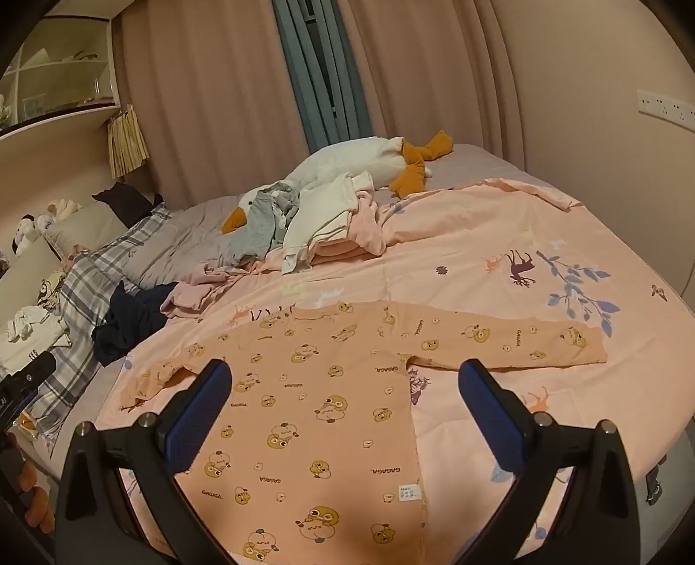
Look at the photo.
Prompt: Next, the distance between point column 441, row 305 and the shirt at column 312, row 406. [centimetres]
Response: About 29.3 cm

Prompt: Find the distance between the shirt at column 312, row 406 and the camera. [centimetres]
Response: About 37.2 cm

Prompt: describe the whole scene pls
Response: A bedroom with a bed under a pink patterned cover, with a long-sleeved top spread out flat in front of dark gripper jaws. A white plush toy and a heap of clothes sit further back on the bed, with more clothes and a checked fabric on the left. Brownish-pink curtains with a blue-green strip hang behind, and there are shelves at the upper left.

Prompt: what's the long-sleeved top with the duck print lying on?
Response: a pink patterned bedspread

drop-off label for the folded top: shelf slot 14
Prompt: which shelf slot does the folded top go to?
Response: The folded top goes to shelf slot 14.

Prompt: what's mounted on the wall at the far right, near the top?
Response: a white strip of power sockets

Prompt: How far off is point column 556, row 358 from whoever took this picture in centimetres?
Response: About 31.2 cm

